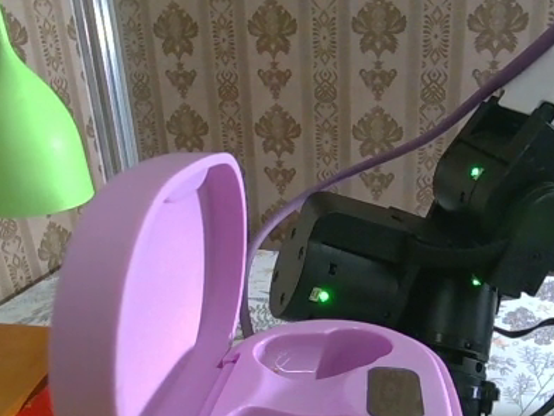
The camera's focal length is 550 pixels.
> Tell me how far into the scene the spot at (255, 313) sits, measured from the camera.
1: 61.2 cm
2: 105.3 cm
3: 35.6 cm
1
> Taking depth into account, what's the distance between the spot at (475, 226) and the spot at (330, 234)?
1: 3.4 cm
2: 1.6 cm
3: 7.3 cm
4: 15.9 cm
3
> Camera distance of the spot at (30, 59)?
1: 73.2 cm
2: 120.7 cm
3: 199.0 cm
1
> Find the distance between the spot at (379, 129) and the spot at (536, 81).
1: 22.9 cm
2: 46.3 cm
3: 32.5 cm
4: 16.1 cm
2
> Taking 100 cm as the threshold, is the spot at (379, 129) beyond it from the camera?
1: No
2: Yes
1
> how far behind the spot at (330, 234), depth-wise, is the spot at (341, 68)?
1: 46.1 cm
2: 97.6 cm
3: 10.3 cm
4: 21.8 cm
1
> Measure the straight-line distance from the spot at (341, 68) to the spot at (255, 313).
1: 60.2 cm
2: 33.8 cm
3: 19.0 cm
2
